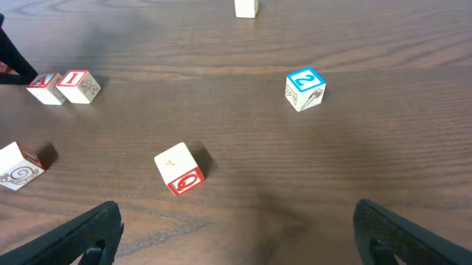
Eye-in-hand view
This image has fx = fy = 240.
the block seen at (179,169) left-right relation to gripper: Left
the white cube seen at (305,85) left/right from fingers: Right by 2.8 in
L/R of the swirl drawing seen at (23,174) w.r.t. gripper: Left
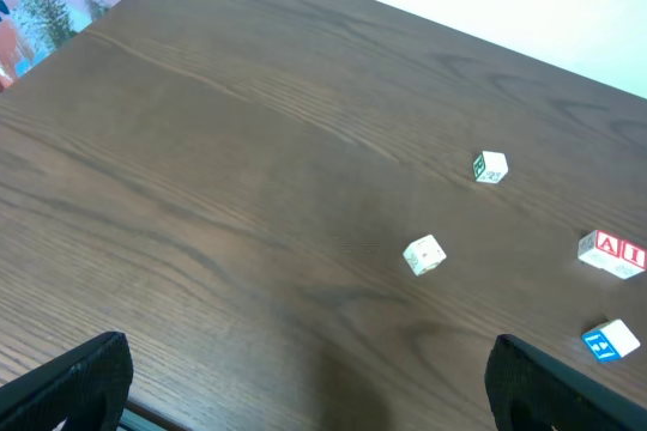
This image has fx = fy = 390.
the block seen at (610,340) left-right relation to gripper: Right
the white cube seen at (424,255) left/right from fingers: Right by 5.1 in
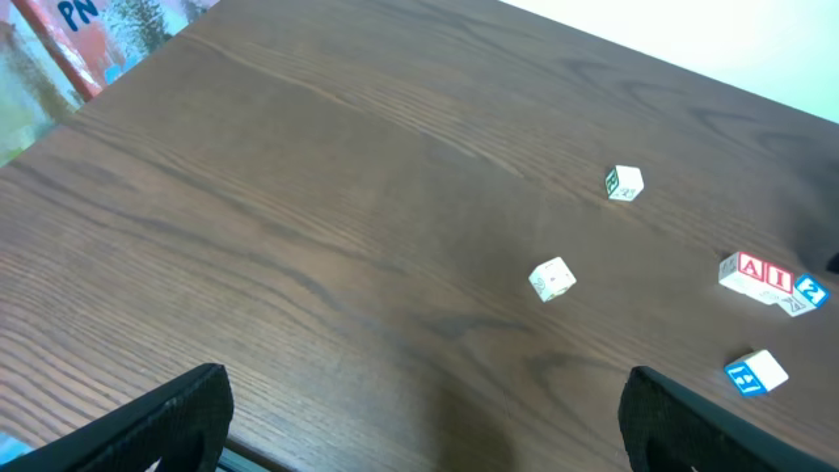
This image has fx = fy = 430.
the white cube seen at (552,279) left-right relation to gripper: Right
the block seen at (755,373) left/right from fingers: Right by 12.3 in
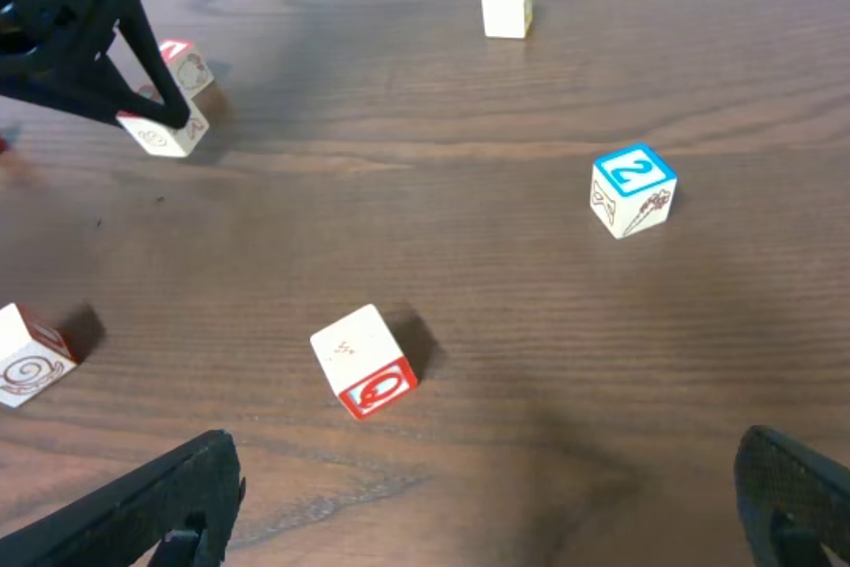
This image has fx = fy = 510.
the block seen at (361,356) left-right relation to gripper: Left
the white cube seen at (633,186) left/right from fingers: Right by 2.8 in
